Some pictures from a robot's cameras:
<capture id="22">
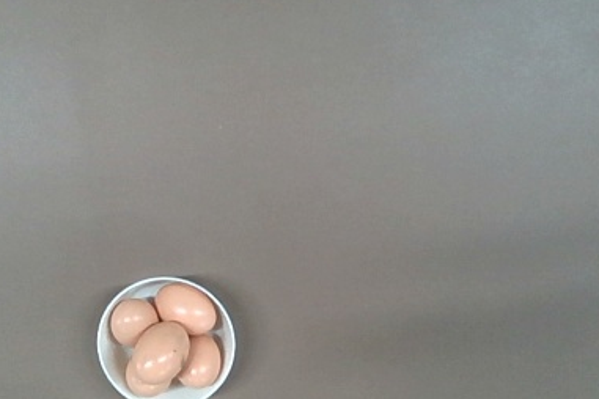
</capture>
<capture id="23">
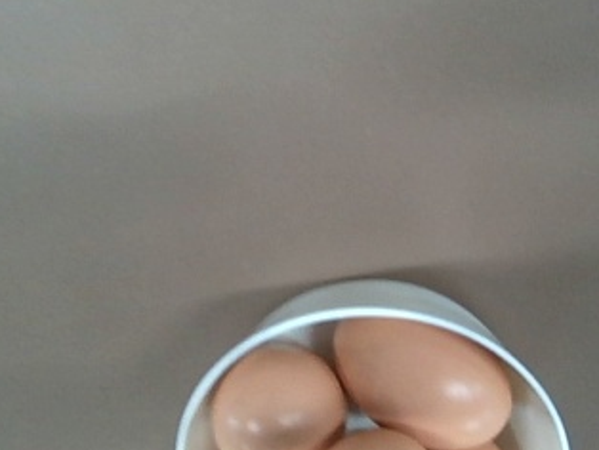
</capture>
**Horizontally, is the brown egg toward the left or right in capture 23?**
right

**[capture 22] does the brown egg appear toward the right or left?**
left

